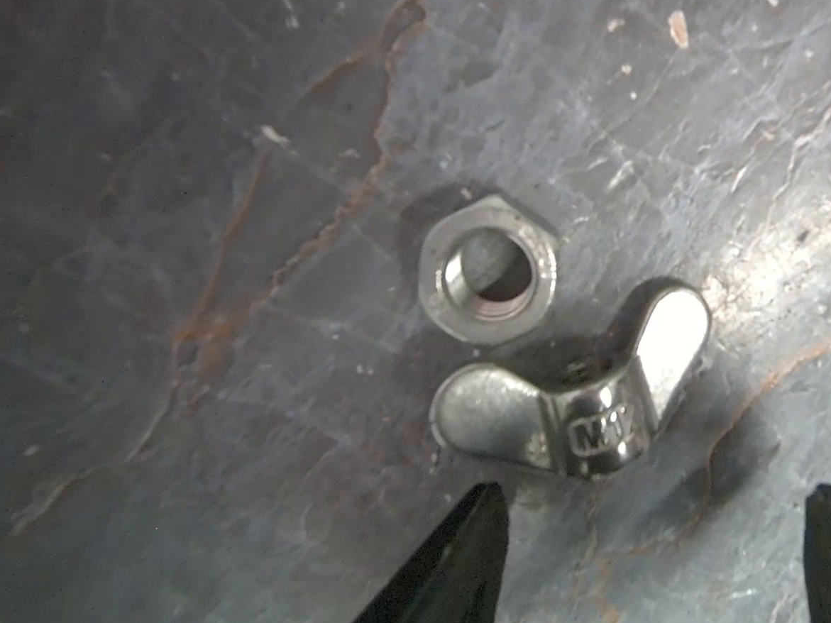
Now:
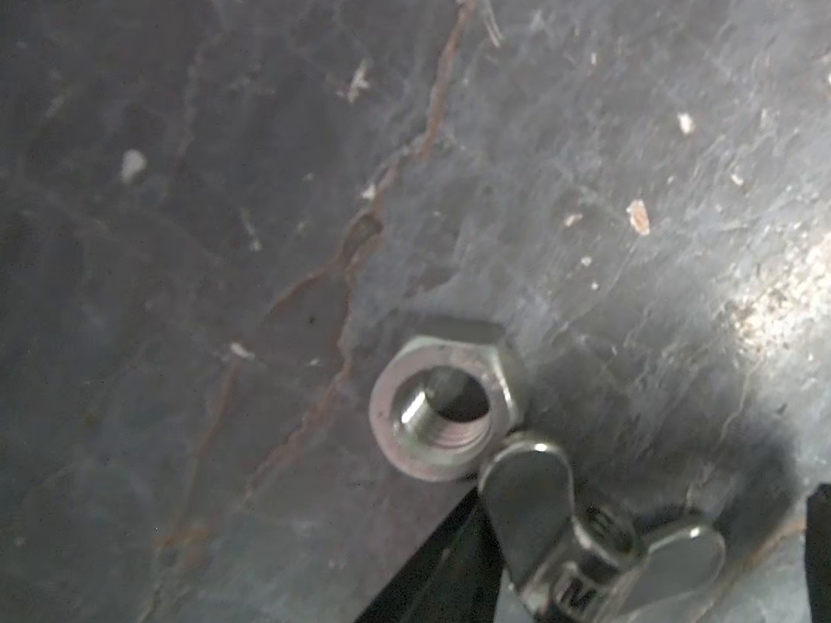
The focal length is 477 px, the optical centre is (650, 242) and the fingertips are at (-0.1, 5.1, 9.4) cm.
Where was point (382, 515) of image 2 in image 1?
[412, 319]
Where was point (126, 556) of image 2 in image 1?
[142, 350]
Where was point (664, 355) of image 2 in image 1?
[697, 171]
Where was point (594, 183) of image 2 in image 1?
out of view
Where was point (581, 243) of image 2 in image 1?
[622, 50]
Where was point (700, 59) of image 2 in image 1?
out of view
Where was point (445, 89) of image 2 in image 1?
out of view
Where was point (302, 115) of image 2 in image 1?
out of view
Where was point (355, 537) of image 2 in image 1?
[384, 342]
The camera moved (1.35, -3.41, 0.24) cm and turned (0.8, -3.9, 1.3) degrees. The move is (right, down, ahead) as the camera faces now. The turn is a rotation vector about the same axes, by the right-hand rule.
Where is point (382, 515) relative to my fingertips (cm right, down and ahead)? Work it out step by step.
Same point in image 1: (412, 319)
Lens distortion: small
With the camera's turn undone = (412, 319) rotated by (-0.8, 3.9, -1.3) degrees = (453, 328)
Disparity in y = 328 - 515 = -187 px
Pixels from centre = 328 - 242 = 86 px
Depth = (focal length * move down - pixels from centre * move ahead) / disparity = (477 * (-3.41) - 86 * 0.24) / (-187) = (-1626.57 - 20.64) / (-187) = -1647.21 / (-187) = 8.8 cm
Right of the camera ~ -5.0 cm
Down from the camera ~ 4.7 cm
From the fingertips = (right, down, depth) - fingertips = (-5.0, 4.7, 8.8) - (-0.1, 5.1, 9.4) = (-4.9, -0.4, -0.6) cm
Between the fingers? maybe
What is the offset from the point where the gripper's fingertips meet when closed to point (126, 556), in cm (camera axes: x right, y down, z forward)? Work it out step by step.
Same point in image 1: (142, 350)
Lens distortion: small
With the camera's turn undone = (142, 350) rotated by (-0.8, 3.9, -1.3) degrees = (208, 360)
Disparity in y = 360 - 556 = -196 px
Pixels from centre = 360 - 242 = 118 px
Depth = (focal length * move down - pixels from centre * move ahead) / disparity = (477 * (-3.41) - 118 * 0.24) / (-196) = (-1626.57 - 28.32) / (-196) = -1654.89 / (-196) = 8.4 cm
Right of the camera ~ -9.2 cm
Down from the camera ~ 5.2 cm
From the fingertips = (right, down, depth) - fingertips = (-9.2, 5.2, 8.4) - (-0.1, 5.1, 9.4) = (-9.1, 0.1, -1.0) cm
Between the fingers? no
